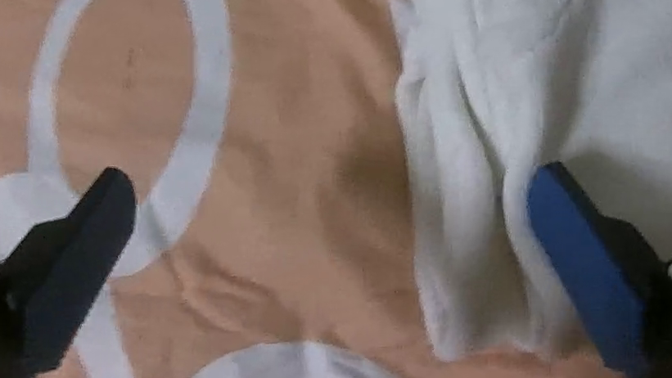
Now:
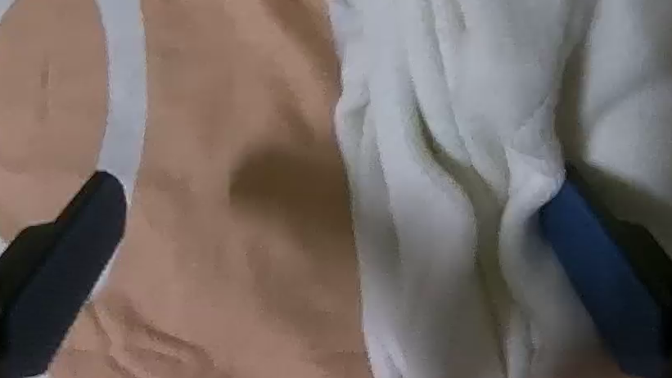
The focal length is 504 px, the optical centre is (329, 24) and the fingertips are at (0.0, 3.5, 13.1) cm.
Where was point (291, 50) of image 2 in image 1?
[360, 38]
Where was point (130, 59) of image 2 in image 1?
[216, 43]
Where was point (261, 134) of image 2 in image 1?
[332, 104]
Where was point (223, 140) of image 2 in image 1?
[298, 109]
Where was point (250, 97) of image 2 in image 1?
[323, 75]
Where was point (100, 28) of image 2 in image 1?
[186, 16]
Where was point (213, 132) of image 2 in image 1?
[290, 103]
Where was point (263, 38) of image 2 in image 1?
[335, 27]
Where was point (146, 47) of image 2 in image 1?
[231, 32]
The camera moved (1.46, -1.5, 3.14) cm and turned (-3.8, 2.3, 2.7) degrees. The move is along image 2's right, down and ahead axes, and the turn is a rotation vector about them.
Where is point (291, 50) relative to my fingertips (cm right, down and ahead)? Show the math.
Match in image 1: (360, 38)
Lens distortion: small
Without the rotation = (360, 38) rotated by (3.8, -2.3, -2.7) degrees = (340, 4)
Disparity in x = 340 - 291 = 49 px
Pixels from centre = 340 - 329 = 11 px
Depth = (focal length × move right - pixels from centre × move ahead) / disparity = (504 × 1.46 - 11 × 3.14) / 49 = (735.84 - 34.54) / 49 = 701.3 / 49 = 14.3 cm
Right of the camera = (x - centre x) × depth / focal length = (291 - 329) × 14.3 / 504 = -1.1 cm
Down from the camera = (y - centre y) × depth / focal length = (50 - 24) × 14.3 / 504 = 0.7 cm
Offset = (right, down, depth) - fingertips = (-1.1, 0.7, 14.3) - (0.0, 3.5, 13.1) = (-1.1, -2.8, 1.2) cm
Would the fingertips close on that exact spot? no
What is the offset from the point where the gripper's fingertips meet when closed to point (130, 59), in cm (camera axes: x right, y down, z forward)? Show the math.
Match in image 1: (216, 43)
Lens distortion: too large to triangulate
Depth ≈ 15.9 cm
Right of the camera ≈ -6.6 cm
Down from the camera ≈ 1.2 cm
Offset = (right, down, depth) - fingertips = (-6.6, 1.2, 15.9) - (0.0, 3.5, 13.1) = (-6.6, -2.3, 2.8) cm
Would the fingertips close on that exact spot? no
